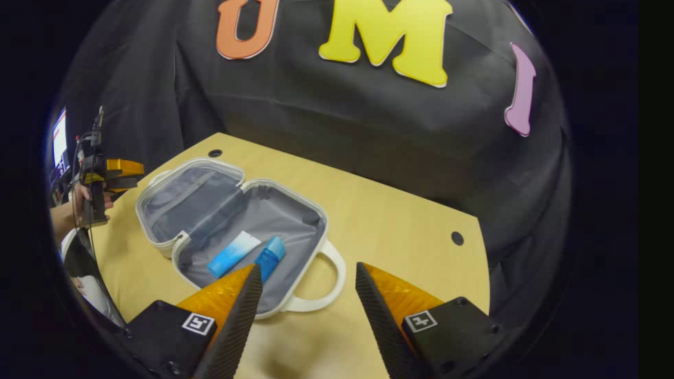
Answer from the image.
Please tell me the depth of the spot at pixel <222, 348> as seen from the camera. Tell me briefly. That's 58mm.
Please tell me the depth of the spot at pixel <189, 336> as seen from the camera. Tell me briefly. That's 52mm.
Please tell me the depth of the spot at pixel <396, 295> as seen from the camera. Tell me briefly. That's 108mm.
